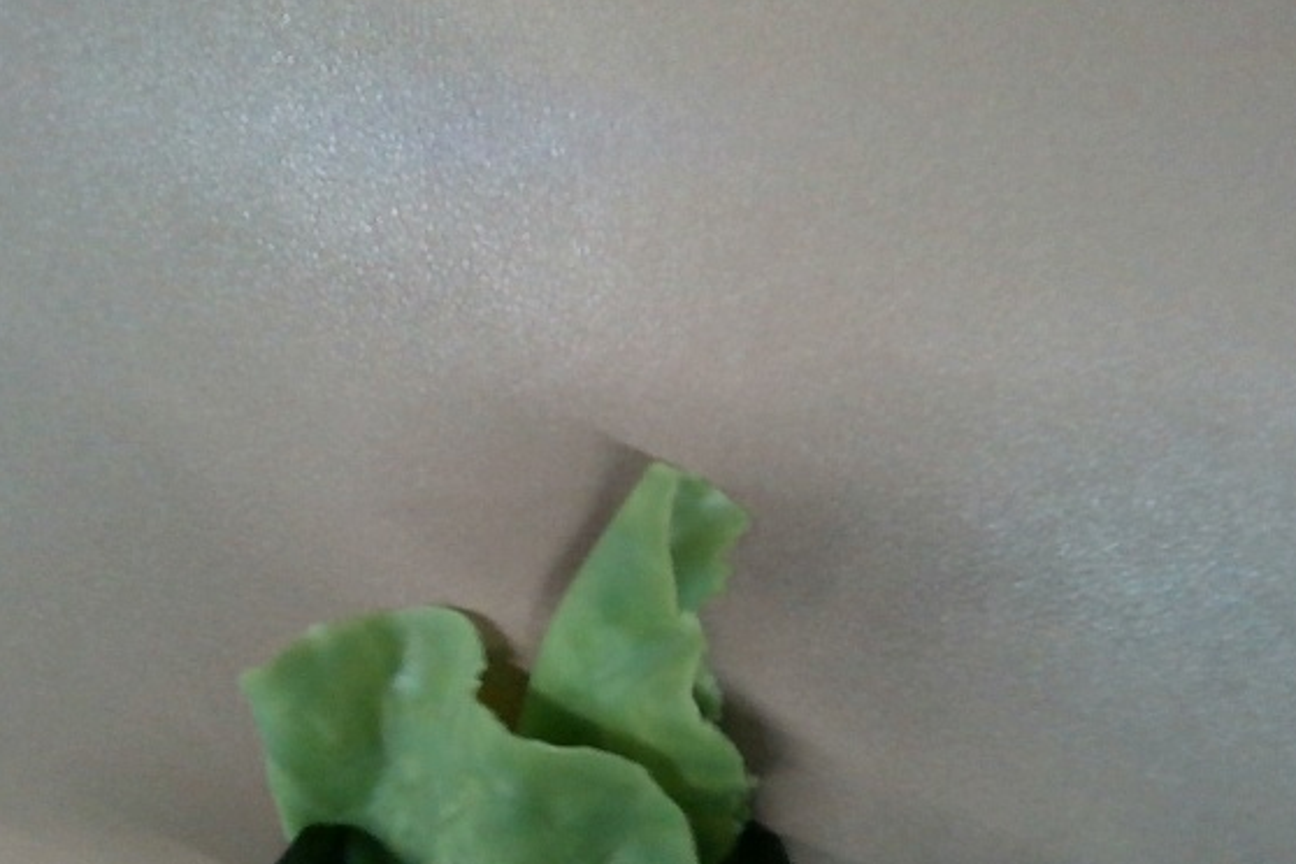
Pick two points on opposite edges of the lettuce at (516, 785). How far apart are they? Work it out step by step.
Actual size ≈ 7.1 cm
Opposite edges: (272, 790), (746, 782)
Size in the image = sqrt((746 - 272)^2 + (790 - 782)^2) = 474 px
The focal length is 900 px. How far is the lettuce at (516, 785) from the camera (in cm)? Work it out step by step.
Depth = focal length * actual size / size in the image = 900 * 7.1 / 474 = 13.5 cm
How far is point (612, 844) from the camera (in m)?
0.124
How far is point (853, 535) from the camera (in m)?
0.136
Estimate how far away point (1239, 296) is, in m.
0.124
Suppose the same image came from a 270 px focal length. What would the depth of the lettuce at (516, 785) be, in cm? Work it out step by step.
Depth = focal length * actual size / size in the image = 270 * 7.1 / 474 = 4.0 cm
